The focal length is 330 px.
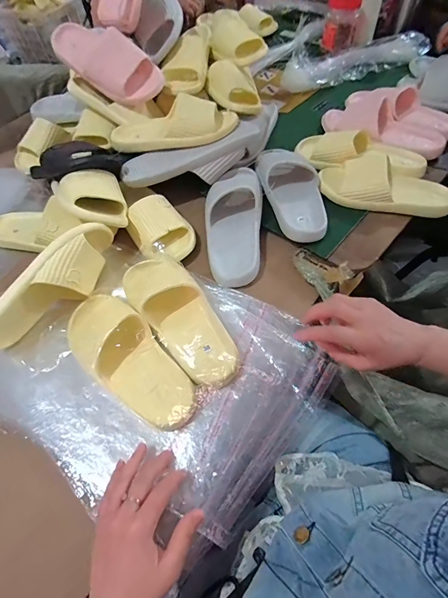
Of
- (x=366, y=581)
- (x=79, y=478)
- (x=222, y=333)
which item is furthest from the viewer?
(x=222, y=333)

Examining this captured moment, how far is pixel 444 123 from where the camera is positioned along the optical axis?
0.73 m

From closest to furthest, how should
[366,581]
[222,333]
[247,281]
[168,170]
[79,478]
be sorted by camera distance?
[366,581] < [79,478] < [222,333] < [247,281] < [168,170]

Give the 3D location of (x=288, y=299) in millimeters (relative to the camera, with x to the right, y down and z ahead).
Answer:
(105, 1, 539)

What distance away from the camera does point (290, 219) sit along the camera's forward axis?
1.939ft

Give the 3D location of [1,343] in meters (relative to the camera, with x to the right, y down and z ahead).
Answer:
(-0.319, 0.064, 0.475)

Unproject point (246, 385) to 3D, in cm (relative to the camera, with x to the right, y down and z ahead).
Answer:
(3.0, 11.9, 45.7)

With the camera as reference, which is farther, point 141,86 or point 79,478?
point 141,86

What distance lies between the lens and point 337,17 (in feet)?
3.00

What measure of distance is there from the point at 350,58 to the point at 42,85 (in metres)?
0.85

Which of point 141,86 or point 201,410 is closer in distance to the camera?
point 201,410

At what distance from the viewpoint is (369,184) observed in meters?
0.60

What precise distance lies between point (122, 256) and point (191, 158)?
23.3 cm

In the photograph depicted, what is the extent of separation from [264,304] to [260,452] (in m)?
0.21

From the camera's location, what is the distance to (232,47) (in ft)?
2.33

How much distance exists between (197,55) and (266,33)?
525 millimetres

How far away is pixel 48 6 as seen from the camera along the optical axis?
208.2 cm

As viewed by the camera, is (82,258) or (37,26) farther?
(37,26)

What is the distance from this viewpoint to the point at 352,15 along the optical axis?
36.29 inches

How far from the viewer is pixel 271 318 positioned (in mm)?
511

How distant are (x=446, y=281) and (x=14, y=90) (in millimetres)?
1244

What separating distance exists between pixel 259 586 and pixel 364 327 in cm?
28.5

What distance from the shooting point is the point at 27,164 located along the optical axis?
77.4 centimetres
